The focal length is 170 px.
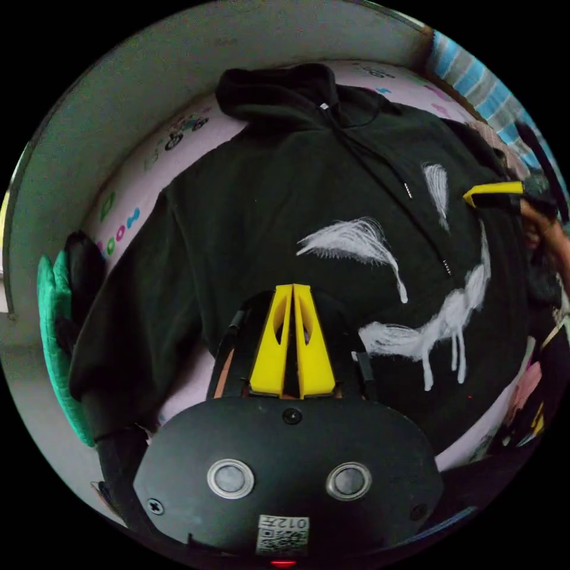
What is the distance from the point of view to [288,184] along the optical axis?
0.614 feet

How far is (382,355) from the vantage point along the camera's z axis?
0.17 m

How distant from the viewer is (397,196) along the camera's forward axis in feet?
0.57

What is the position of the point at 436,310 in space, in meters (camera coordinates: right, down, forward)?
(0.192, 0.027, 0.164)

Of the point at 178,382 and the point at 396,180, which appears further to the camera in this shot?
the point at 178,382

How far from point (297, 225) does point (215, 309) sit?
0.14 m

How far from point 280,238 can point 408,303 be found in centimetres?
17.3

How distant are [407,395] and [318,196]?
28.6cm

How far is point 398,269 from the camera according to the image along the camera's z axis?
17.4 centimetres

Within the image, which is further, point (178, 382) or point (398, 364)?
point (178, 382)

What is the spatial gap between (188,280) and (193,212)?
0.09m

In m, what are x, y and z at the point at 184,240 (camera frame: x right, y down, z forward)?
(-0.137, -0.064, 0.191)

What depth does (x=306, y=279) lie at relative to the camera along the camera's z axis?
18.5 centimetres

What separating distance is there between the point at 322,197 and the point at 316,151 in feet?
0.23

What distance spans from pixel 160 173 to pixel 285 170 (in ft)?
0.96

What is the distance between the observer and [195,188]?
7.80 inches

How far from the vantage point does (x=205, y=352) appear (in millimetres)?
206

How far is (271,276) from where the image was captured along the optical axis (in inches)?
7.44

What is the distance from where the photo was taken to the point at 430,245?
0.17 m

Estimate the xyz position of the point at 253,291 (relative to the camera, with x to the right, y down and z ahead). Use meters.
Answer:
(-0.040, 0.003, 0.187)
